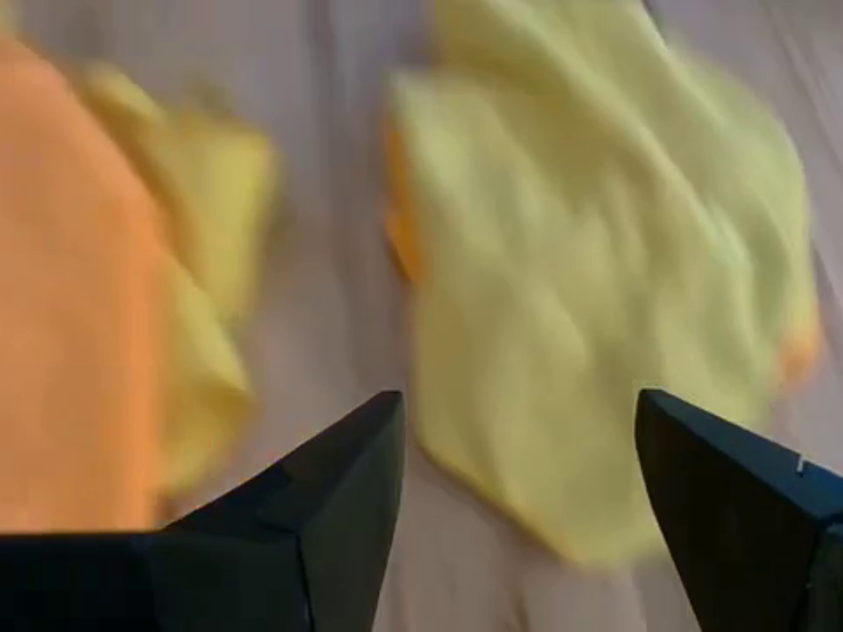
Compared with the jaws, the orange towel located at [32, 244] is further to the left in the image.
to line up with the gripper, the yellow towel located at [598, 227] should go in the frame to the left.
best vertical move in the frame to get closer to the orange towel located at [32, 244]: up
